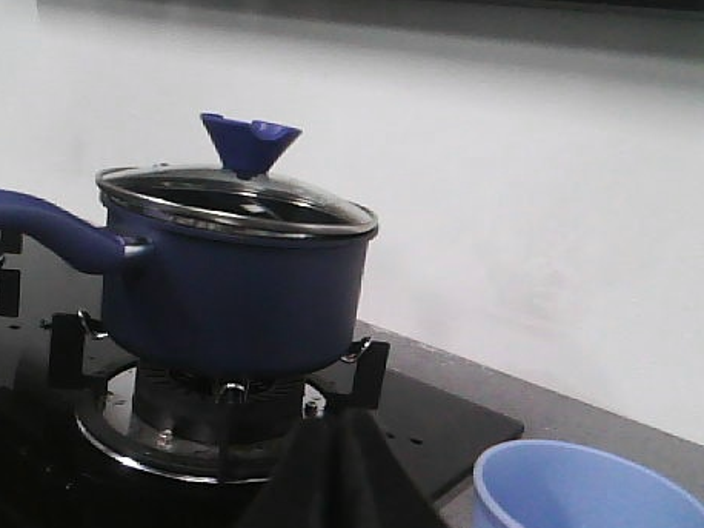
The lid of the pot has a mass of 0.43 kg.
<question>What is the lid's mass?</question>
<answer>0.43 kg</answer>
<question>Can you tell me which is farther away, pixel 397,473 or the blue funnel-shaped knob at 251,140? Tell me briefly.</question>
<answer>The farther one is the blue funnel-shaped knob at 251,140.</answer>
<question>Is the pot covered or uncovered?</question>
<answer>The pot is covered with a lid.</answer>
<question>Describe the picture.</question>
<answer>A dark blue pot with a glass lid sits on a black gas stove against a white wall, with a light blue container at the lower right.</answer>
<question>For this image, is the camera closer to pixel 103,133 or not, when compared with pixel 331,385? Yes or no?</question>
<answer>No</answer>
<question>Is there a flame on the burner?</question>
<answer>No, there is no flame visible on the burner.</answer>
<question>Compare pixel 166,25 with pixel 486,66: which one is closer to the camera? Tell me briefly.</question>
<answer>Pixel 486,66 is closer.</answer>
